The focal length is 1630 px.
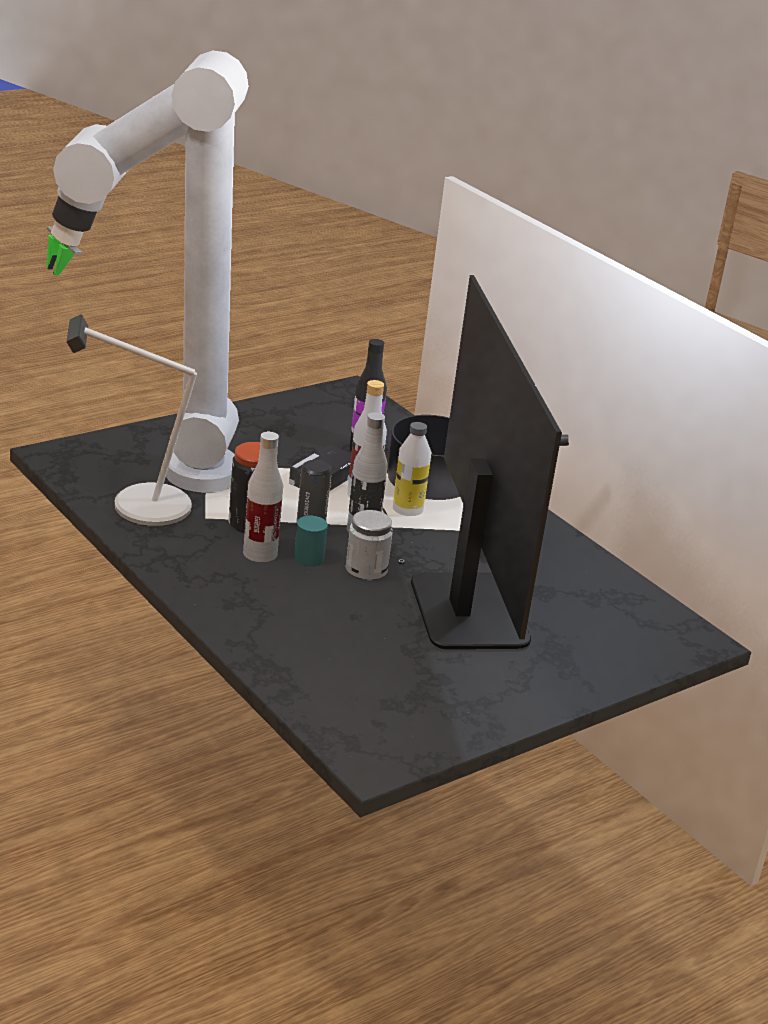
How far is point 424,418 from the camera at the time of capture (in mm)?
3169

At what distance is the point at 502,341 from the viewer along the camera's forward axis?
254.4 cm

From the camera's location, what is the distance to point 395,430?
3.13m

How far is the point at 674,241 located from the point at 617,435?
8.074ft

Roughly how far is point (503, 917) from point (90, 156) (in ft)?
5.04

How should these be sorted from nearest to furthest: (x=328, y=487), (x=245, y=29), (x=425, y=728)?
(x=425, y=728) < (x=328, y=487) < (x=245, y=29)

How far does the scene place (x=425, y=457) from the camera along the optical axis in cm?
295.8

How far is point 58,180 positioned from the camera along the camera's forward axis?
276.1cm

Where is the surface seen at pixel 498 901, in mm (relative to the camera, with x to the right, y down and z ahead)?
(212, 722, 3022)

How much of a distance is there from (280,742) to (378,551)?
0.74m

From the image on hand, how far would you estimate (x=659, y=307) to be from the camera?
2992 millimetres

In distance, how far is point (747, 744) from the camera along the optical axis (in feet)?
10.03

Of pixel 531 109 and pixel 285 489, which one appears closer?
pixel 285 489

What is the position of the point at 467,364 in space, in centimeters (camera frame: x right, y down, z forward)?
(14.1, -24.9, 275.8)

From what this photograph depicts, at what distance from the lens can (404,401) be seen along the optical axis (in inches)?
189.31

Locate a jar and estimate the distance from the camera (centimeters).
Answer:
(369, 545), 276.3 centimeters

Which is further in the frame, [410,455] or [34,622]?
[34,622]

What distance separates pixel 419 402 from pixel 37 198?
279.2 centimetres
